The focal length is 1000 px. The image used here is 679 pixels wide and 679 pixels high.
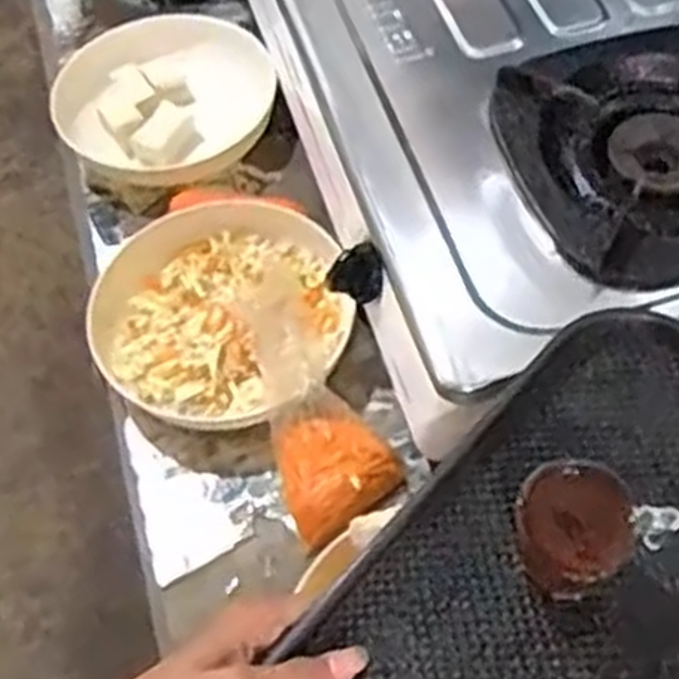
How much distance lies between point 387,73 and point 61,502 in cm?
97.2

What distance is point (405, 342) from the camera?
0.659 metres

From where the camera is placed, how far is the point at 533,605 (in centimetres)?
49.2

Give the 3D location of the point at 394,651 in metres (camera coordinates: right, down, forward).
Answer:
(0.027, 0.149, 0.489)

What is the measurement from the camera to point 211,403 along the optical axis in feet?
2.304

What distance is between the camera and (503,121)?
0.680m

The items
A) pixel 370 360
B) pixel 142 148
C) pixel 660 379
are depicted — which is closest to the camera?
pixel 660 379

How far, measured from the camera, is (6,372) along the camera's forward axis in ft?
5.440

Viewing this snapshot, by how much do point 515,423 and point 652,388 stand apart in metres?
0.083

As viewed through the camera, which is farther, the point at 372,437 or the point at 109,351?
the point at 109,351

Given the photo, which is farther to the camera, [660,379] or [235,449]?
[235,449]

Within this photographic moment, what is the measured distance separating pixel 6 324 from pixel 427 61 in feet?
3.794

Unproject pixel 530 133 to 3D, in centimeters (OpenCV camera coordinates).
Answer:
(13.1, -14.2, 67.4)

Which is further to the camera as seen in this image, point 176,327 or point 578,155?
point 176,327

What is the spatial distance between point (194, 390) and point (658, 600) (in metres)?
0.349

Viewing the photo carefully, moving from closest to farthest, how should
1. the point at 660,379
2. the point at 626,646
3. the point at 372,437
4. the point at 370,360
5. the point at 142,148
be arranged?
the point at 626,646
the point at 660,379
the point at 372,437
the point at 370,360
the point at 142,148

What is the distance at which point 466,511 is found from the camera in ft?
1.675

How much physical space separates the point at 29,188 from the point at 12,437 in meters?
0.467

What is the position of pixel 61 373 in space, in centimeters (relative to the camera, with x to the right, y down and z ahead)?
(-44.5, 5.3, 164.8)

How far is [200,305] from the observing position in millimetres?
755

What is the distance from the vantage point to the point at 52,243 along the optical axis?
1756mm

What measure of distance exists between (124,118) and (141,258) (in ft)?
0.492

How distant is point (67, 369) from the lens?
5.431 ft
